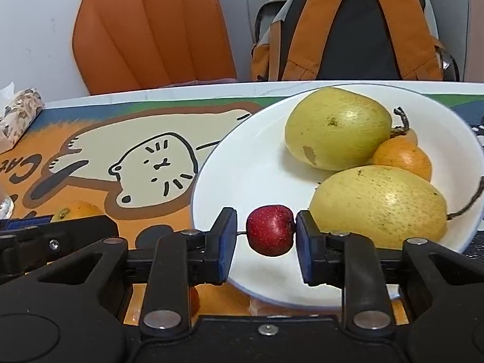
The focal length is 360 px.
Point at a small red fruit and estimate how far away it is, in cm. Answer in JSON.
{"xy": [271, 229], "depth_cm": 12.5}
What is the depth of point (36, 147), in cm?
49.4
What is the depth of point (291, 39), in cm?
62.6
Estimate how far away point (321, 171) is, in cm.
28.4
